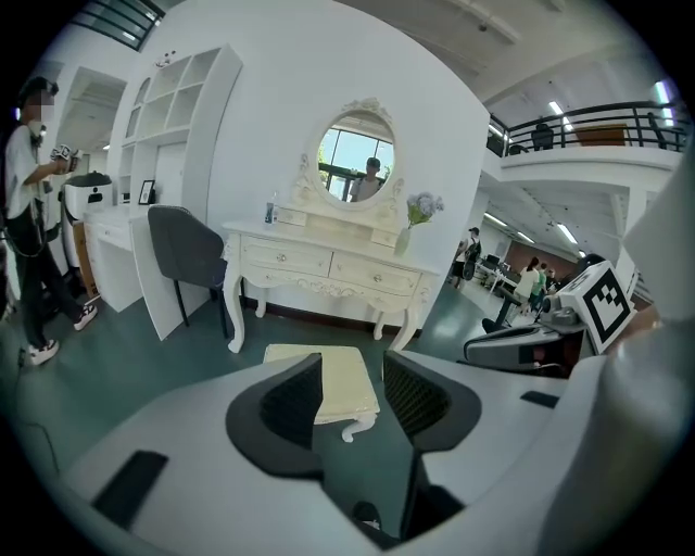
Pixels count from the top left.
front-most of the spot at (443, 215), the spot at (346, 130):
spot at (346, 130)
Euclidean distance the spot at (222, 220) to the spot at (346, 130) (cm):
101
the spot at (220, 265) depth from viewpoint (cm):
66
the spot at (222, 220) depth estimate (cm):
94
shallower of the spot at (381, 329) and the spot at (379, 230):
spot at (379, 230)
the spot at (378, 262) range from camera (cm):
66
